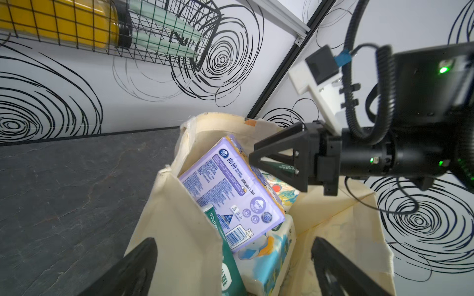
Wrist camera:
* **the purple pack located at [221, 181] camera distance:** 9.2 in
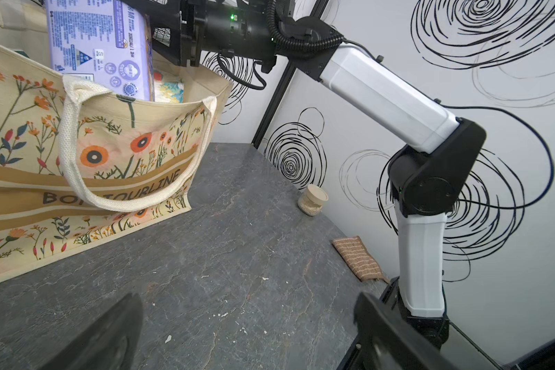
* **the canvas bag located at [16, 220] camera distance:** 11.7 in
